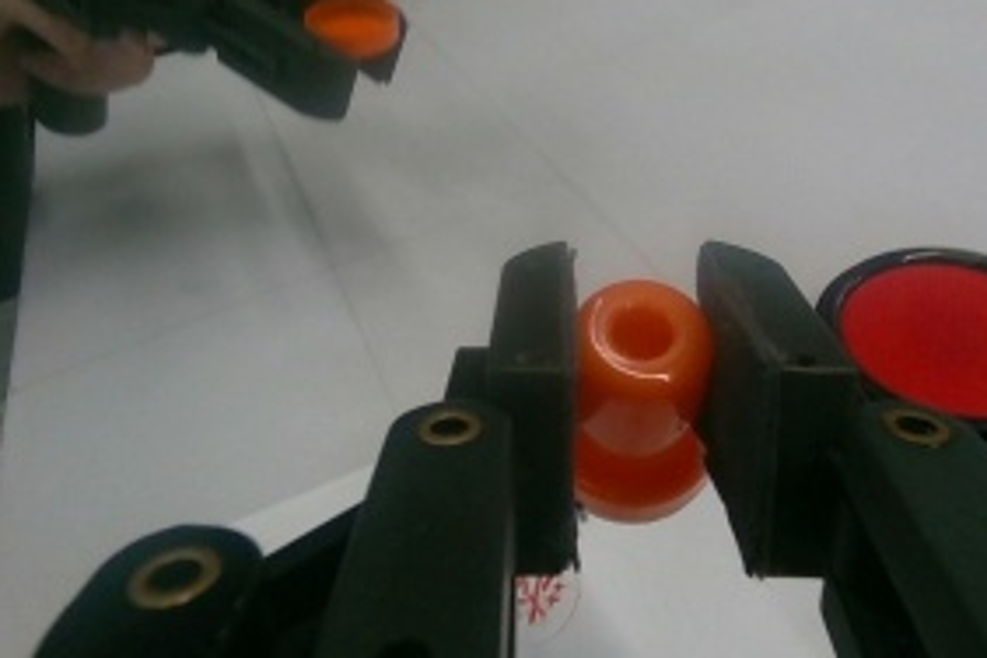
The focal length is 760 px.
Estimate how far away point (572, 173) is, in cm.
29.8
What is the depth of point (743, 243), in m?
0.254
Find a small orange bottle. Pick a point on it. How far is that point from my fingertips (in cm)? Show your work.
Where the fingertips would meet: at (629, 309), depth ~ 11.2 cm
Small orange bottle: at (645, 344), depth ~ 8.6 cm
Ahead = object depth - fingertip depth = 8.6 - 11.2 = -2.6 cm
Right of the fingertips ~ 0.0 cm
Down from the fingertips ~ 0.2 cm
Straight-line distance = sqrt(ahead**2 + right**2 + down**2) = sqrt((-2.6)**2 + 0.0**2 + 0.2**2) = 2.6 cm
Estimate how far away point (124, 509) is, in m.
0.200
